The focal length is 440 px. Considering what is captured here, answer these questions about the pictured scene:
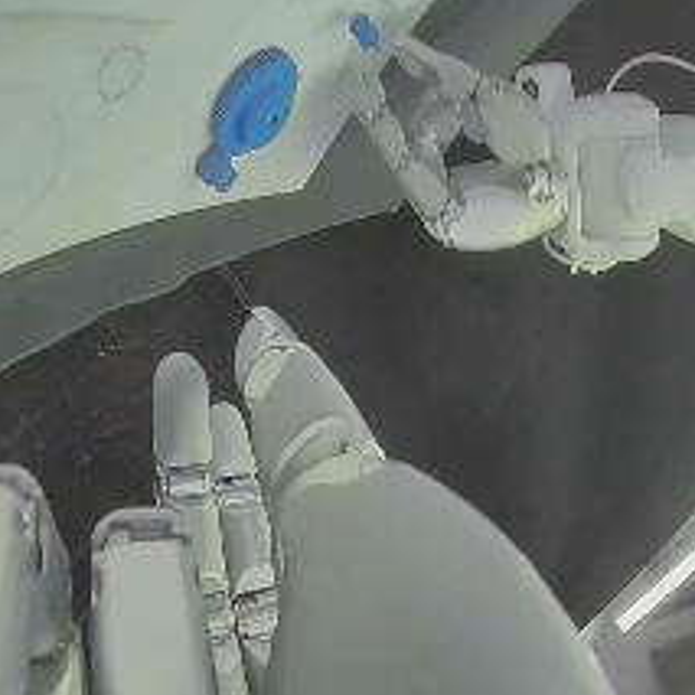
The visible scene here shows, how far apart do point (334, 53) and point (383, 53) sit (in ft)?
0.229

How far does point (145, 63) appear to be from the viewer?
0.185m

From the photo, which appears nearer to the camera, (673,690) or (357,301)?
(357,301)

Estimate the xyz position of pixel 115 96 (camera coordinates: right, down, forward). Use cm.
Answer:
(-10.4, -9.9, 18.5)

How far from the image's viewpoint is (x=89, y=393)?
729 millimetres

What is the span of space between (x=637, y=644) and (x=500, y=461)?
208.5cm

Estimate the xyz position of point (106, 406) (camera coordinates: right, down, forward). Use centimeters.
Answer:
(-44.2, 6.6, 74.3)

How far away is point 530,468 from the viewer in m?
0.980

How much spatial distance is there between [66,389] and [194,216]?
21.48 inches

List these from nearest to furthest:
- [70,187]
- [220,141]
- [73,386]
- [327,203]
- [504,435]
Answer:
[70,187]
[220,141]
[327,203]
[73,386]
[504,435]

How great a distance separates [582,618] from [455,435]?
610 mm

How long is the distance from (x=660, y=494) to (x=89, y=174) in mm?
1178

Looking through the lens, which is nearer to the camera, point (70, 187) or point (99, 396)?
point (70, 187)

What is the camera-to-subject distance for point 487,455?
0.992 m

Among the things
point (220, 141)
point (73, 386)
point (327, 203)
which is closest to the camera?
point (220, 141)

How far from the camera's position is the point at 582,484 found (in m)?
0.953

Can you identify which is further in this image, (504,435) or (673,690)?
(673,690)

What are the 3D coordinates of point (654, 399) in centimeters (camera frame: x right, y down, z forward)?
(67.9, 5.2, 84.9)

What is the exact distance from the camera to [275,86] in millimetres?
258

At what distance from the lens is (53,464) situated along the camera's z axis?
25.32 inches

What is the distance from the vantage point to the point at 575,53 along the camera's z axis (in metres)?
0.639

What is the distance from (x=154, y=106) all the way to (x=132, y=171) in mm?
36

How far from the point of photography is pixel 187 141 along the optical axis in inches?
10.04
